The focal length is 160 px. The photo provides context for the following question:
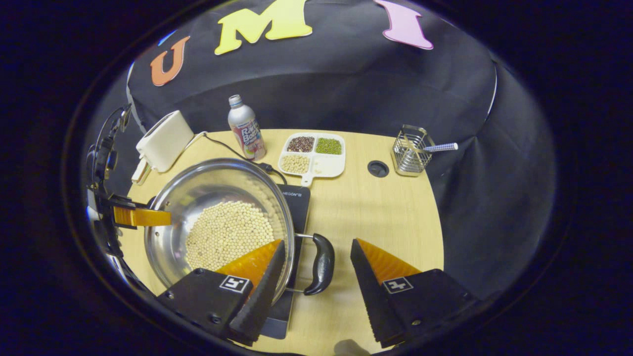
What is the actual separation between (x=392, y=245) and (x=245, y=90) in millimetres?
663

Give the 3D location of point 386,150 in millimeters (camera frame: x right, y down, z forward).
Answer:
(191, -99, 402)

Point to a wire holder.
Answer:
(408,157)

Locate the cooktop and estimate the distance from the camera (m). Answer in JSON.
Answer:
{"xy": [298, 202], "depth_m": 0.263}

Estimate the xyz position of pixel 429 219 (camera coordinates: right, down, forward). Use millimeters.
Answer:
(238, 91, 268)

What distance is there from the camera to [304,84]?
0.422 metres

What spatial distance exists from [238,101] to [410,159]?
0.392 meters

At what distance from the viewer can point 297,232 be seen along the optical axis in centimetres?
23.3

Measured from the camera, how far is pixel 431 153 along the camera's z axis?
27.0cm

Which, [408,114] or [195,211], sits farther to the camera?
[408,114]

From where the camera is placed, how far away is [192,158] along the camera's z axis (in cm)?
42.8

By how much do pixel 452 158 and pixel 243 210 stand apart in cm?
85.2

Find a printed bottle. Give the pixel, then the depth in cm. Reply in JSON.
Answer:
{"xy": [245, 128], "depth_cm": 31.2}

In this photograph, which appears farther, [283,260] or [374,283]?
[283,260]

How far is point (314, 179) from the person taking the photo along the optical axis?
1.133ft

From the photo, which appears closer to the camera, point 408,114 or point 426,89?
point 426,89

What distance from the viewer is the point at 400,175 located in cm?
34.6

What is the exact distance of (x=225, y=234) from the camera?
0.708ft

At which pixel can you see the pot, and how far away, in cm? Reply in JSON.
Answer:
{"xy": [207, 185], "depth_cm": 23.8}

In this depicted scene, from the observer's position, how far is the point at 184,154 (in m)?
0.445

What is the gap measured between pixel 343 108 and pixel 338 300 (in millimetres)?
588
